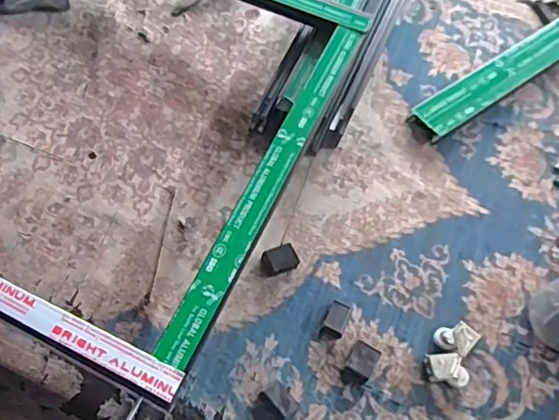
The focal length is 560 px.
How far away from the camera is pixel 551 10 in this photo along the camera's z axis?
121.5 cm

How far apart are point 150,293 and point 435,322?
390 mm

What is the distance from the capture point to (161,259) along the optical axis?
0.753m

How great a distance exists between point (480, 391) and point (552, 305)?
0.570 feet

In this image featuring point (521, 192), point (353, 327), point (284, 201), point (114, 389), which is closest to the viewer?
point (114, 389)

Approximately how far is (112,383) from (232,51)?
624mm

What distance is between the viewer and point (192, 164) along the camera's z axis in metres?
0.855

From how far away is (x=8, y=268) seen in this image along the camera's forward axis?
696 mm

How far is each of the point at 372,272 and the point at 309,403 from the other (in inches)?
8.41

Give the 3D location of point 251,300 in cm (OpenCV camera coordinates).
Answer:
(-4.2, 12.4, 75.5)

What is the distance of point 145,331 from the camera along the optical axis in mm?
692

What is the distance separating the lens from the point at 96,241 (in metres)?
0.752

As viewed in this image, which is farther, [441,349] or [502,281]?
[502,281]

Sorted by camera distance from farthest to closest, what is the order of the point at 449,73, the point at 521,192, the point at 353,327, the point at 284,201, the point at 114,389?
the point at 449,73 → the point at 521,192 → the point at 284,201 → the point at 353,327 → the point at 114,389

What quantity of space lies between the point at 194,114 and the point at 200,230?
0.217m

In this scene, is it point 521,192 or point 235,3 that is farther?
point 235,3

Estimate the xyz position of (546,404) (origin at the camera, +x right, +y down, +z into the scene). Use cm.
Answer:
(33.2, 25.2, 77.8)

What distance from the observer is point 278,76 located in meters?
0.918

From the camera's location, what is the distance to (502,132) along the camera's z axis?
1023mm

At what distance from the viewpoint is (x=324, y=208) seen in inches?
33.97

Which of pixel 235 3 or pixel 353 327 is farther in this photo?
pixel 235 3

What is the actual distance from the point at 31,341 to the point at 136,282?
0.156 m

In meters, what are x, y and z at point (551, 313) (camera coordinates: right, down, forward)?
(0.362, 0.146, 0.843)
